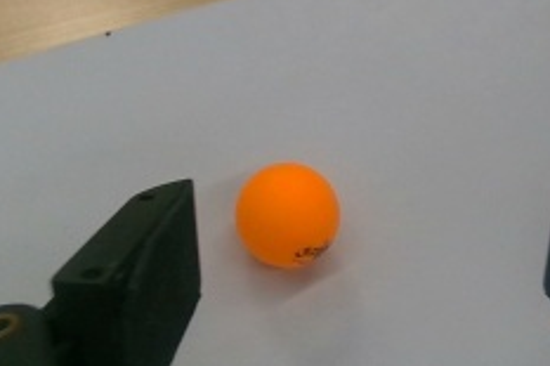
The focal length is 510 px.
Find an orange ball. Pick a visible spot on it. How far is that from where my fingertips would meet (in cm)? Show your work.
Where the fingertips would meet: at (366, 217), depth ≈ 11.2 cm
Orange ball: at (289, 201), depth ≈ 18.5 cm
Forward = object depth - fingertip depth = 18.5 - 11.2 = 7.3 cm
Right of the fingertips ≈ -2.1 cm
Down from the fingertips ≈ -0.4 cm
Total distance = √(forward² + right² + down²) = √(7.3² + (-2.1)² + (-0.4)²) = 7.6 cm
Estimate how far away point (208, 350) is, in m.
0.186
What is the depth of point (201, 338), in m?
0.188
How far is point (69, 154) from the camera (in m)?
0.220
